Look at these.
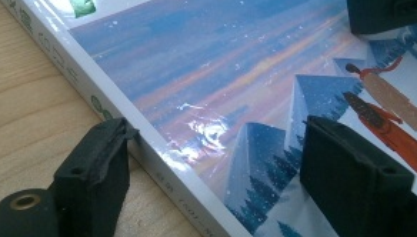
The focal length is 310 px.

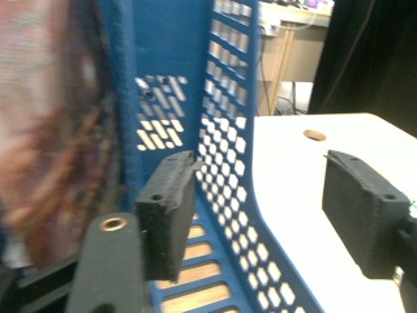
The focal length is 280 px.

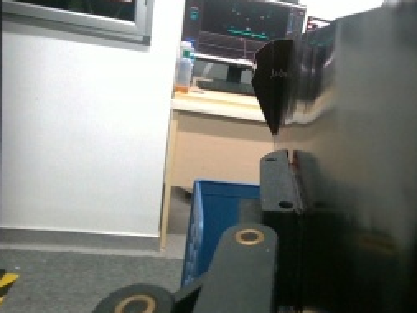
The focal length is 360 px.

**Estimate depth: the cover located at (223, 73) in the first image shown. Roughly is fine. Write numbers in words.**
Twelve centimetres

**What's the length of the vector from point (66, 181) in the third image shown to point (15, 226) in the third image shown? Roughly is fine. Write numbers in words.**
Thirty centimetres

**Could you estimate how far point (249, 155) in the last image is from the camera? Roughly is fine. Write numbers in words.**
One hundred sixty-two centimetres

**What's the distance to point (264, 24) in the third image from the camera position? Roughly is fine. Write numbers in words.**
One hundred eighty-three centimetres

